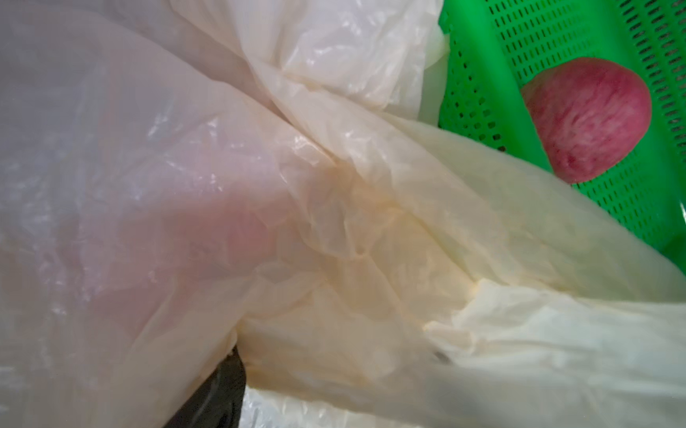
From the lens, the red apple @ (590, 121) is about 168 mm away.
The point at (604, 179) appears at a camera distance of 259 mm.
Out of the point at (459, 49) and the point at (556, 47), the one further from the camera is the point at (556, 47).
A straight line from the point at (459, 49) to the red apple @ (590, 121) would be 103 mm long.
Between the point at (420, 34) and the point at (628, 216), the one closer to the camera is the point at (420, 34).
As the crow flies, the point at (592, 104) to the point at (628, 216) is 164 mm.
